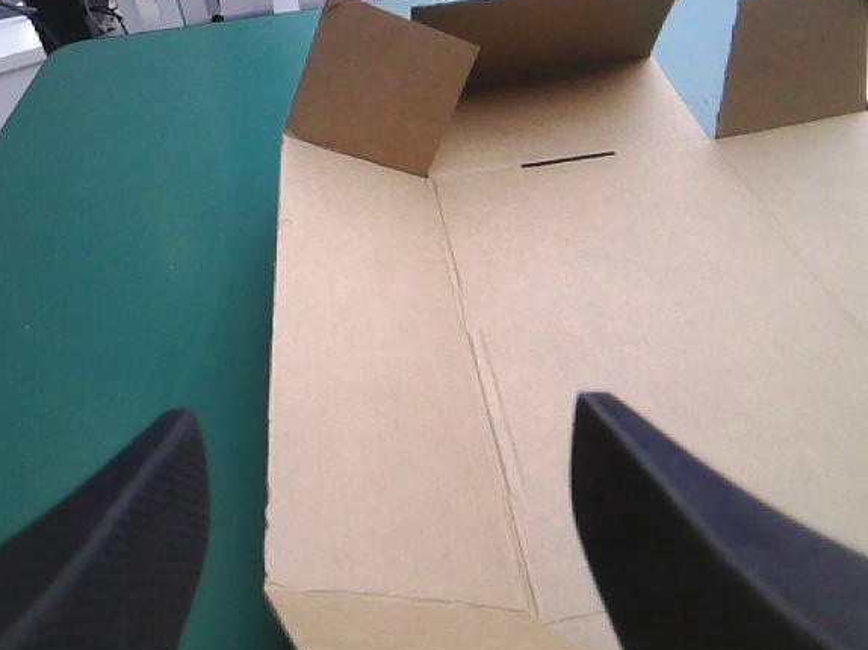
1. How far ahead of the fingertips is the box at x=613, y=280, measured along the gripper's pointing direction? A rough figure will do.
0.25 m
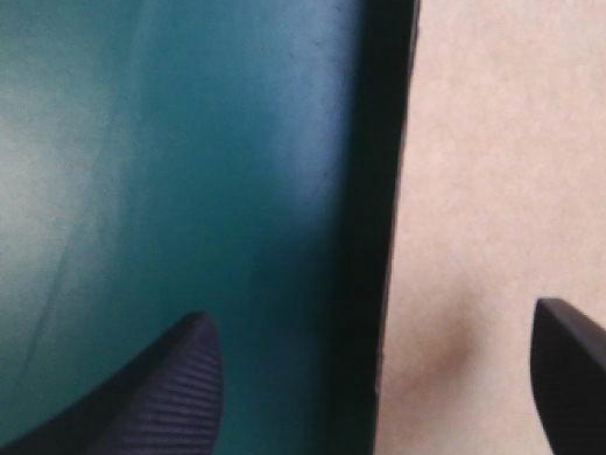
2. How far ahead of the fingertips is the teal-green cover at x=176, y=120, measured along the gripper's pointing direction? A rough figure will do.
0.05 m
